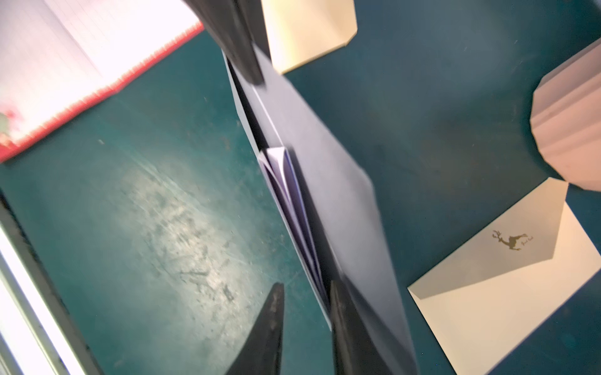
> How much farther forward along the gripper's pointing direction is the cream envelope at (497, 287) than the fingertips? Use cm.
Something like 9.9 cm.
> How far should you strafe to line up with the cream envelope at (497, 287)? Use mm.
221 mm to the right, roughly.
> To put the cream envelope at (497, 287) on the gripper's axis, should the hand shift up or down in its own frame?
Move the gripper down.
